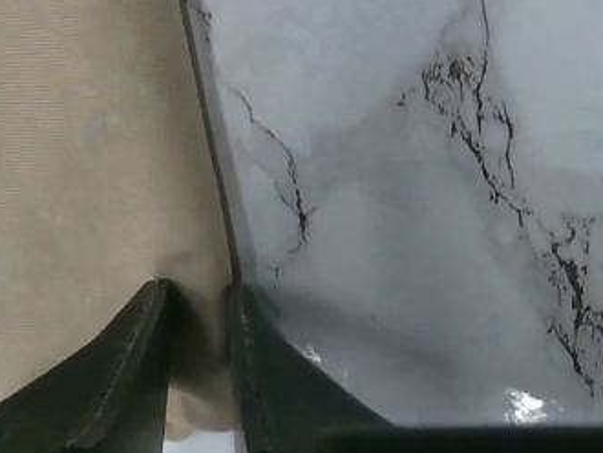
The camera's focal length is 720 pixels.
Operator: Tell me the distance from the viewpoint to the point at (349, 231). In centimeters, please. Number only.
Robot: 14.2
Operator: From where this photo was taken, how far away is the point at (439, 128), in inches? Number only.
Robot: 5.1
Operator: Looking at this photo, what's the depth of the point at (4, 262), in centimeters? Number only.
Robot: 16.1
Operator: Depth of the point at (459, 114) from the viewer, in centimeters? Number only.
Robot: 12.9
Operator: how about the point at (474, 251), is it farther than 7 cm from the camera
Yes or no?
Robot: yes
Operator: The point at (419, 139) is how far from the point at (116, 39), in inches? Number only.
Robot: 2.4
